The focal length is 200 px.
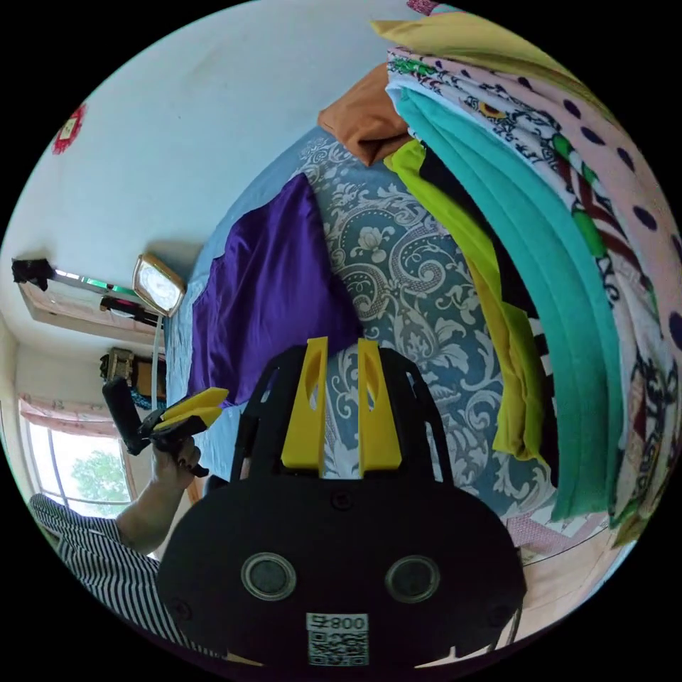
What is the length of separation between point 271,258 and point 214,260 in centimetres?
43.7

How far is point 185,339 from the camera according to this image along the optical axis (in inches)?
35.96

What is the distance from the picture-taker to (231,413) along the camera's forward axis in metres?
0.46

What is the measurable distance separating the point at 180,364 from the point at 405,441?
1315mm

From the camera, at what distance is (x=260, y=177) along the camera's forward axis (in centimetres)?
65.1

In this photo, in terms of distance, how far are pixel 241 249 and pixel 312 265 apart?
308 mm

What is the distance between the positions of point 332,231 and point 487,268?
280 millimetres

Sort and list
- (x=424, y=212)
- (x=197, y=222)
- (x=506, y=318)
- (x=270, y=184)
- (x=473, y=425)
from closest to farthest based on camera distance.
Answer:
(x=506, y=318) < (x=473, y=425) < (x=424, y=212) < (x=270, y=184) < (x=197, y=222)

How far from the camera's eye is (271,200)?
45.8 centimetres

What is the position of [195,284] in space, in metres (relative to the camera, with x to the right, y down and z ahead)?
(-0.865, -0.365, 0.927)

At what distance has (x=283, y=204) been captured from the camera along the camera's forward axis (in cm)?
40.6

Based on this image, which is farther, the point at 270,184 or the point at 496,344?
the point at 270,184

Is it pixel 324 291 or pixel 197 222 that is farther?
pixel 197 222

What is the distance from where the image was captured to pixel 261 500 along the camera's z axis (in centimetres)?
4.3

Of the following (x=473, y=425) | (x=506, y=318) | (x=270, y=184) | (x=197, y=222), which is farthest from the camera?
(x=197, y=222)

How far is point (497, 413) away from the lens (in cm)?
16.2

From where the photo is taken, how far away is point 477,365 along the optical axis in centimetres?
18.2

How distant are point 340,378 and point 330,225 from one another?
0.28 metres

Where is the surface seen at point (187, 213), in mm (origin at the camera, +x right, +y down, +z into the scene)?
(-860, -730, 732)

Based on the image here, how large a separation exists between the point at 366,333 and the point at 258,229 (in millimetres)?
454

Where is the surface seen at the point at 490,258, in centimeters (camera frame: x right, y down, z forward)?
(12.3, -7.6, 13.2)

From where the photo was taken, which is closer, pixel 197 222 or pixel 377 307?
pixel 377 307

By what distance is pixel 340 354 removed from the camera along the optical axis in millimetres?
280
